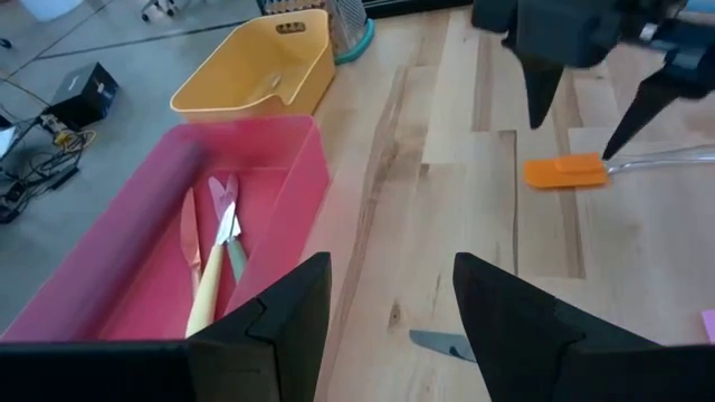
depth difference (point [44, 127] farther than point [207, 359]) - 2729 mm
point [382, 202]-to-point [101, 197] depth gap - 1740 mm
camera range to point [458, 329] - 248 mm
